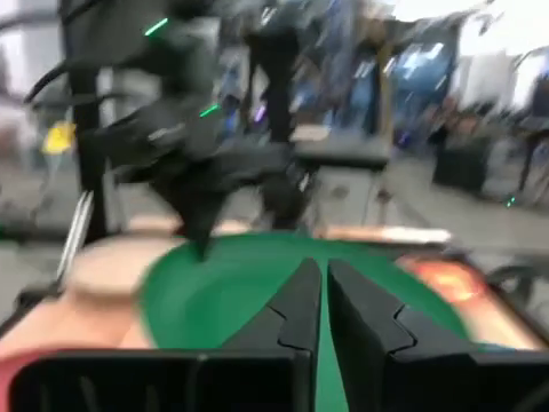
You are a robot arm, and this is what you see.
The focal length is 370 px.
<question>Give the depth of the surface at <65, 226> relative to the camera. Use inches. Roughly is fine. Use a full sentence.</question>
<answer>In camera coordinates, the surface at <65, 226> has a depth of 30 inches.</answer>
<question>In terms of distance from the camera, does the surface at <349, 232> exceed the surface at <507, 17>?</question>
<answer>No.</answer>
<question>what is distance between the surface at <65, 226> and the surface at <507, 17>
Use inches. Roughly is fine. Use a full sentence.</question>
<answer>Taking depth into account, the surface at <65, 226> and the surface at <507, 17> are 174 inches apart.</answer>
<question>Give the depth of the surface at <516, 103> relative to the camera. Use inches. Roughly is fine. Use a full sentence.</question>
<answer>The camera depth at the surface at <516, 103> is 148 inches.</answer>
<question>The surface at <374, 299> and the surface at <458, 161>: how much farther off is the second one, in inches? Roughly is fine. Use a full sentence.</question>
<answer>From the camera, the surface at <458, 161> is more distant than the surface at <374, 299> by 162 inches.</answer>
